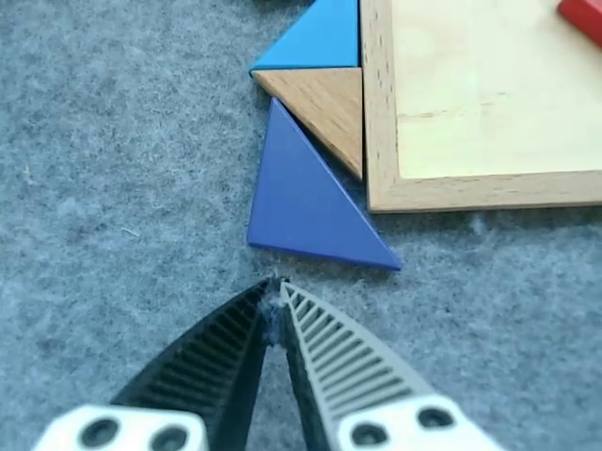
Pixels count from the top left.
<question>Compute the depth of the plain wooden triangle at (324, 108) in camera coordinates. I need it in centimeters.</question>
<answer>~12.6 centimeters</answer>
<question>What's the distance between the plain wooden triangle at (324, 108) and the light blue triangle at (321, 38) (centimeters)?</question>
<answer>~2.2 centimeters</answer>
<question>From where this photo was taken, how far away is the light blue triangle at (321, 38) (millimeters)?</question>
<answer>~128 millimeters</answer>
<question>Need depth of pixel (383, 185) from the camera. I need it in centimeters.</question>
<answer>~12.2 centimeters</answer>
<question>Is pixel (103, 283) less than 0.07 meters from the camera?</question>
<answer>No</answer>
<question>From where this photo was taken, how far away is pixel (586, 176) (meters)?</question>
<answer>~0.118 meters</answer>
